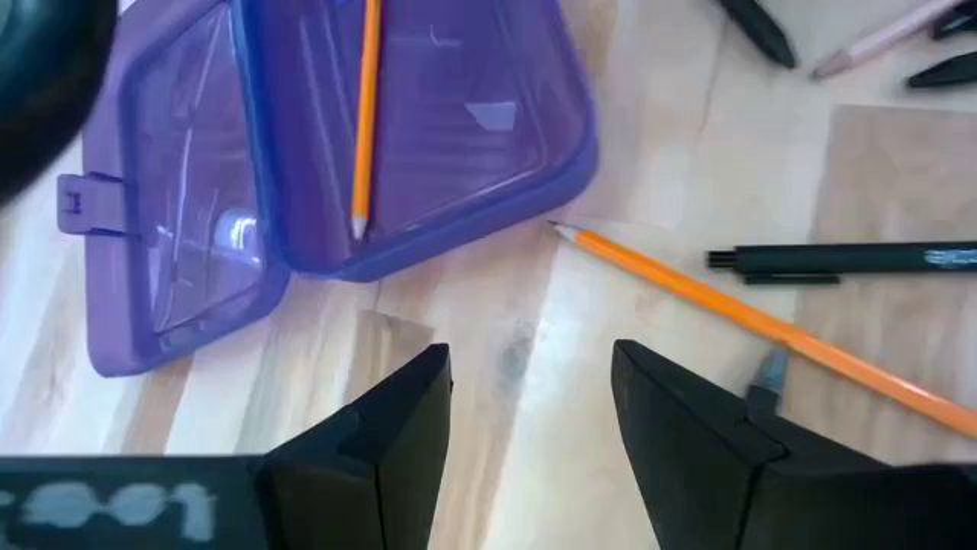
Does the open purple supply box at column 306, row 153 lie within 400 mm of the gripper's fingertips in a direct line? yes
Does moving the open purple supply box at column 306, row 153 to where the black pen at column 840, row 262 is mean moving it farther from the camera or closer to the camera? closer
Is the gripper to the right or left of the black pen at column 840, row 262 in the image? left
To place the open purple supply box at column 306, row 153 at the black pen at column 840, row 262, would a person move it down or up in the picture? down
